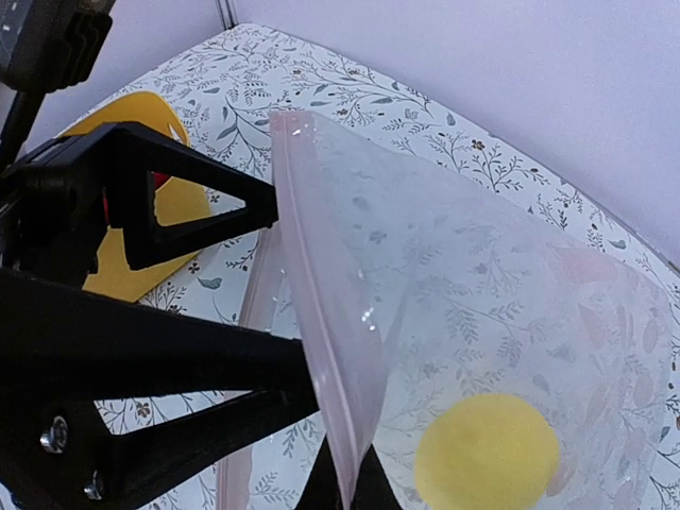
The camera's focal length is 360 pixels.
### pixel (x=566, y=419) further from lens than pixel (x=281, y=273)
No

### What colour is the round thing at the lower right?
yellow

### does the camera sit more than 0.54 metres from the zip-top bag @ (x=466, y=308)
No

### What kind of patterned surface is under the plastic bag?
a surface with a leaf and flower pattern

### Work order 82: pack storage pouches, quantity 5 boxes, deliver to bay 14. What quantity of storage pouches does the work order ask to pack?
5 boxes

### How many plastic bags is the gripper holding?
one

